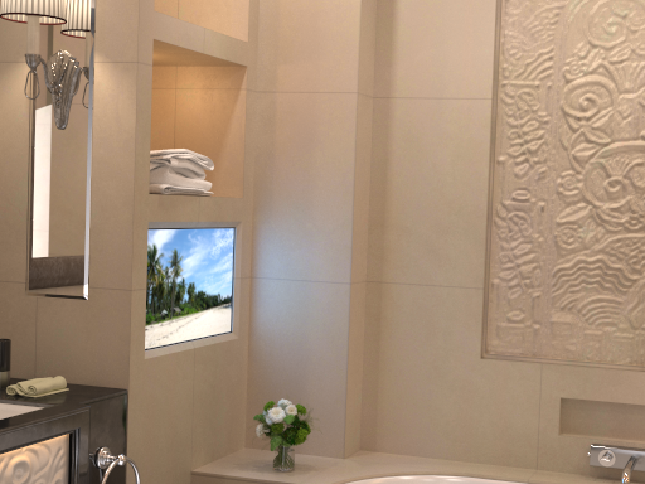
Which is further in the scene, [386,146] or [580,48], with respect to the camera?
[386,146]

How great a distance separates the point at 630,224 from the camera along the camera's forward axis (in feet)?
11.8

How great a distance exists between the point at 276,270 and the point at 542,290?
91 centimetres

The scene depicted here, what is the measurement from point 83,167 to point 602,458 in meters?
1.84

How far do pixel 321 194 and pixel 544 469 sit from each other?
1.19 meters

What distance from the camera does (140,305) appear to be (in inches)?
129

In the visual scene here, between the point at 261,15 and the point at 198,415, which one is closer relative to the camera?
the point at 198,415

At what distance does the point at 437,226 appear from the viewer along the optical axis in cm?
382

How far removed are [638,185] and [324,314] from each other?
1.13 m

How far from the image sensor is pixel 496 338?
12.4ft

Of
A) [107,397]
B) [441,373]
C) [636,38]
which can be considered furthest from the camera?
[441,373]

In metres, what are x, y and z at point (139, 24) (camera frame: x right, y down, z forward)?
(-0.51, -0.61, 3.20)

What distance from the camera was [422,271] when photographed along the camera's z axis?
3840mm

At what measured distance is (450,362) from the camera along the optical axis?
150 inches

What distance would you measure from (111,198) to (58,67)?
1.32ft

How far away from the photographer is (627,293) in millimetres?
3601

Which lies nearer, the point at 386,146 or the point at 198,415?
the point at 198,415

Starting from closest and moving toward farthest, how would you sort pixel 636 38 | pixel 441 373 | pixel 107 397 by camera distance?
pixel 107 397
pixel 636 38
pixel 441 373

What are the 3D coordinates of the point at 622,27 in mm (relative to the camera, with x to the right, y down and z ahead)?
(979, -702, 3590)

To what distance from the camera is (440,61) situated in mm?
3802

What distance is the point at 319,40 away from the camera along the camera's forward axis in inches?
150

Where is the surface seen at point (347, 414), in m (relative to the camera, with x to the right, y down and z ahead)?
(0.08, 0.59, 3.81)

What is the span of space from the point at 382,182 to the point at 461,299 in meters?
0.49
